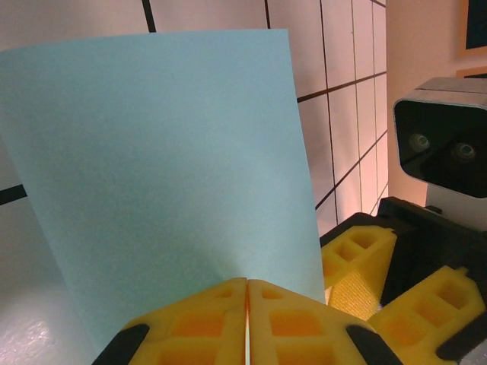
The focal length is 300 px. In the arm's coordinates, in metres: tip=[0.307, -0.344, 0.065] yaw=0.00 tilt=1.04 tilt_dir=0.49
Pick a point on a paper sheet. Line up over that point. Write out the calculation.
Paper sheet: at (167, 152)
Going straight down, the gripper lands at: (137, 263)
Error right in the image ≈ -0.018 m, ignoring height (the point only appears right of the landing spot because of the viewpoint)
Error up in the image ≈ 0.043 m
Image right, in the arm's axes = (cos(yaw), sin(yaw)) = (cos(0.00), sin(0.00)) = (1.000, 0.000)
Image up, in the arm's axes = (-sin(yaw), cos(yaw)) = (0.000, 1.000)
Move = error right * image right + error up * image up = -0.018 * (1.000, 0.000) + 0.043 * (0.000, 1.000) = (-0.018, 0.043) m
Target = tip + move = (0.307, -0.344) + (-0.018, 0.043) = (0.289, -0.301) m
Distance to move = sqrt((-0.018)^2 + 0.043^2) = 0.047 m
Lined up already (within 0.02 m)? 0.047 >= 0.02, so no
